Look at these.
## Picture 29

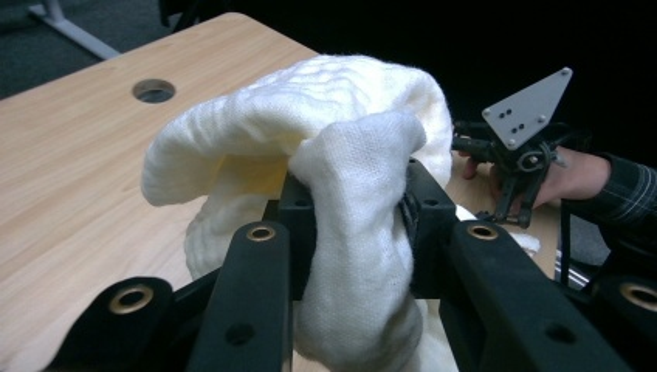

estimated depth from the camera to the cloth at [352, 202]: 7.8 centimetres
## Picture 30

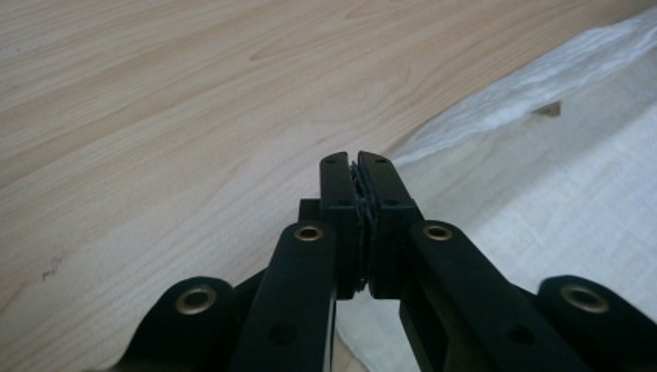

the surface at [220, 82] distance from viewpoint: 20.5 centimetres
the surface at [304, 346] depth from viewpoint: 4.8 centimetres
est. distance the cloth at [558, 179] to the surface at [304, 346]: 20.0 centimetres
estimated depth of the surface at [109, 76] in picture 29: 41.7 centimetres
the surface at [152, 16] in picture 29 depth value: 161.5 centimetres
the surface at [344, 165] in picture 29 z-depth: 7.9 centimetres
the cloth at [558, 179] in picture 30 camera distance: 19.2 centimetres
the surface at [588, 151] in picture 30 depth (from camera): 20.2 centimetres
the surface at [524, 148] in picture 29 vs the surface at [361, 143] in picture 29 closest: the surface at [361, 143] in picture 29
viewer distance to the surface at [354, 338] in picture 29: 7.8 centimetres
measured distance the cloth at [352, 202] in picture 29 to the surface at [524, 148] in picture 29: 32.1 centimetres
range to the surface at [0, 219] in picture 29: 28.0 centimetres
